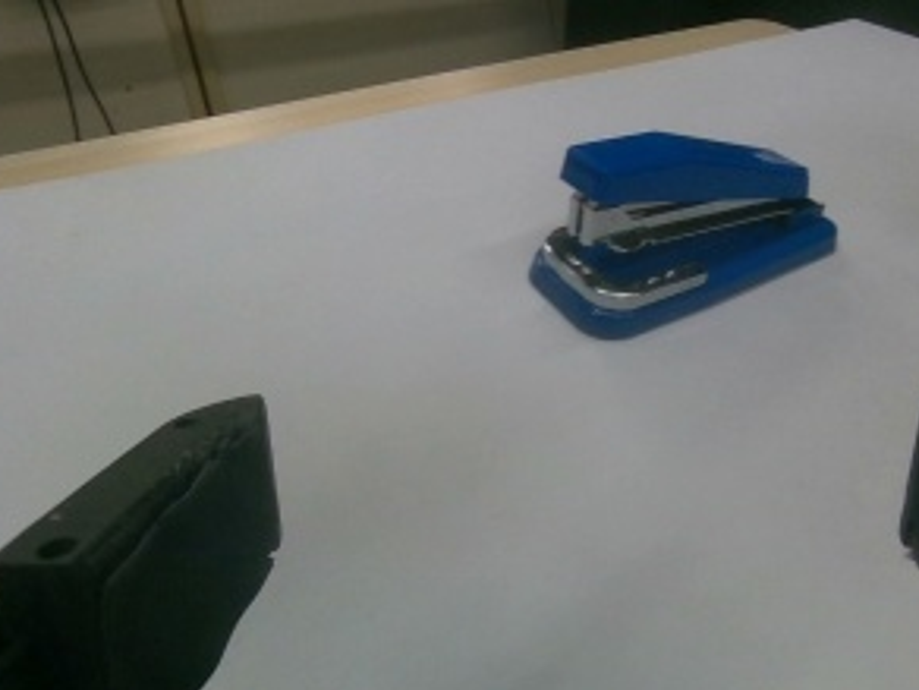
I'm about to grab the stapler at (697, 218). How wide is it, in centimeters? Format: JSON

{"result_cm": 6.9}

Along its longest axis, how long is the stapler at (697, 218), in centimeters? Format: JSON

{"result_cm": 11.6}

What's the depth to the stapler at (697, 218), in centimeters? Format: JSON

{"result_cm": 26.5}

